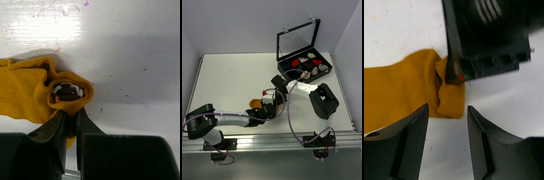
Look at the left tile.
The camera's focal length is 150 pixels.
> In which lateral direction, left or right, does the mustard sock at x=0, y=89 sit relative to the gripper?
Left, that's it.
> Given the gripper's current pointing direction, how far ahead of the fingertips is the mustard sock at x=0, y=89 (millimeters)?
Roughly 21 mm ahead of the tips.
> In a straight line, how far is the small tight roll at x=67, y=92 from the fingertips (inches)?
It measures 0.9 in.
